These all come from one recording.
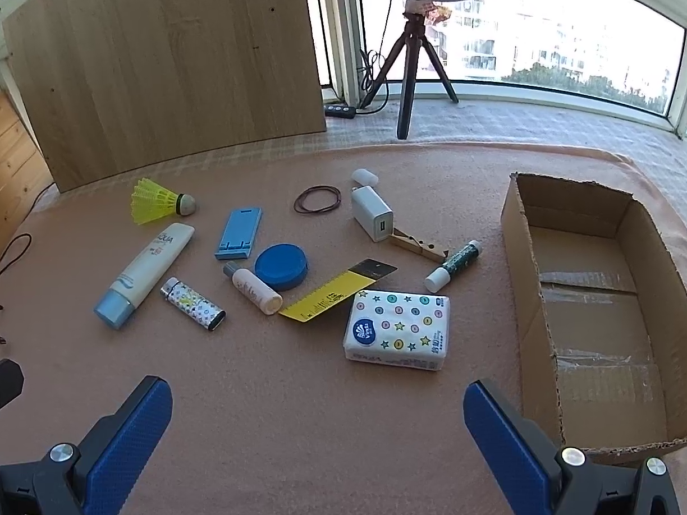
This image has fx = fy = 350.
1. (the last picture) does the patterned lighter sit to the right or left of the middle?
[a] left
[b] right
a
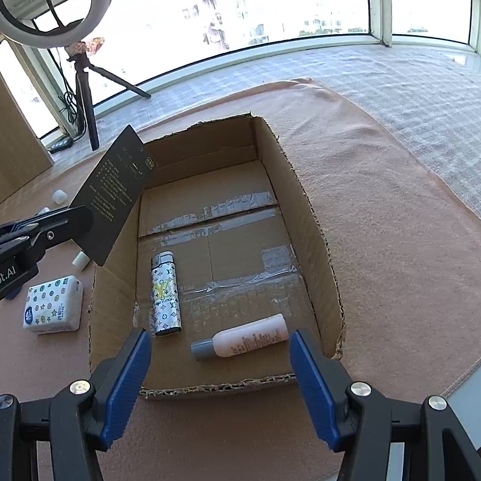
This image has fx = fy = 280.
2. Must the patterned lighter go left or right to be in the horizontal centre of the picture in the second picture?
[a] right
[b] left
a
